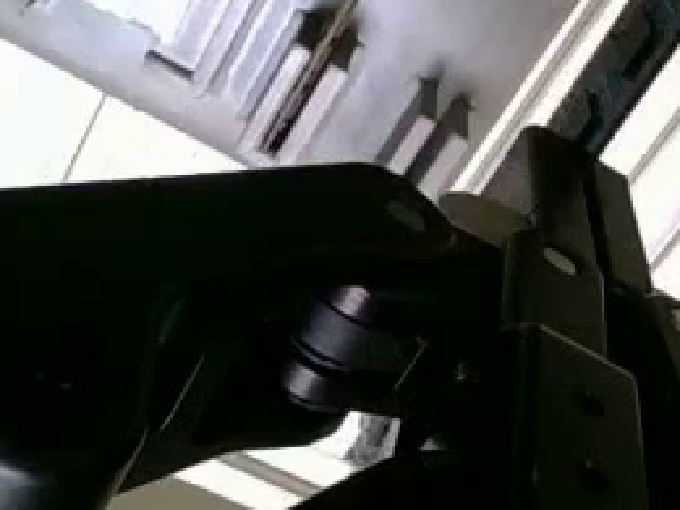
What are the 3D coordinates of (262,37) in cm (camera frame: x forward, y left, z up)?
(27.7, 1.9, 5.7)

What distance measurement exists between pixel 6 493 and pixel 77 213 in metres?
0.028

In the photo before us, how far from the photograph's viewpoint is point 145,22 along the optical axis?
0.271 m

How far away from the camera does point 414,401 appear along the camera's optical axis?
0.110 metres

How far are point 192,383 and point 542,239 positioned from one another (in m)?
0.044

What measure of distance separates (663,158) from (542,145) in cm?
15.9

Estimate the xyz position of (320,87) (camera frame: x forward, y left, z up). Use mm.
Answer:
(264, 4, 42)

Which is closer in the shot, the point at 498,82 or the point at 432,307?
the point at 432,307

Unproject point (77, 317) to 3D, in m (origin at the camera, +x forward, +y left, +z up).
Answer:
(0.082, 0.019, -0.005)

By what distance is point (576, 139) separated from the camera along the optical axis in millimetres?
156

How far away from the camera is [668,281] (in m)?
0.312

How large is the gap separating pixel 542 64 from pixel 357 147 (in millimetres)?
57

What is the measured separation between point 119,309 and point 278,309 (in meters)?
0.020

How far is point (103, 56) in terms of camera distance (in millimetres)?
287

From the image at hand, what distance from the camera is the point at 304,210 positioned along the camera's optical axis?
0.339 ft

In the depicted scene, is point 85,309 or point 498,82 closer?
point 85,309

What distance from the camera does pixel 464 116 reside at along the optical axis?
27.6cm

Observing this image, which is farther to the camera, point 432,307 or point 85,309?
point 432,307

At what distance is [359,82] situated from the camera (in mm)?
284

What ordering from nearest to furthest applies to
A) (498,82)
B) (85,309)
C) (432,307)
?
1. (85,309)
2. (432,307)
3. (498,82)

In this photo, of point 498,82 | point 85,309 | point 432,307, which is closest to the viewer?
point 85,309

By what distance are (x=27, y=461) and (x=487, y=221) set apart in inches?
2.62

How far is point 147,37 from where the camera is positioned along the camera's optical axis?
28.0cm
